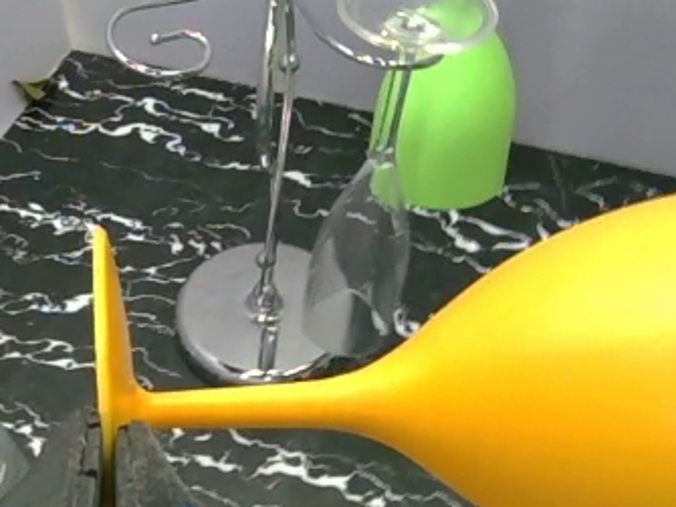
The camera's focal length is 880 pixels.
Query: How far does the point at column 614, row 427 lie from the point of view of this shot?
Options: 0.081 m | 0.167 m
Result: 0.167 m
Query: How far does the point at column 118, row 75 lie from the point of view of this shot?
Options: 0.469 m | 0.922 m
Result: 0.922 m
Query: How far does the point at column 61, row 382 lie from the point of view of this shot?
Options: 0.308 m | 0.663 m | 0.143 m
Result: 0.663 m
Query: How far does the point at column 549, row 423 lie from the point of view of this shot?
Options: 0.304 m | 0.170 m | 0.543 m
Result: 0.170 m
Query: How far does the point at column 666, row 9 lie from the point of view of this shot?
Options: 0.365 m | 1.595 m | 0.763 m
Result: 0.763 m
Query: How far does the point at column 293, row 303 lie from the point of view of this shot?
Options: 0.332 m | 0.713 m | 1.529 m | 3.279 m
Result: 0.713 m
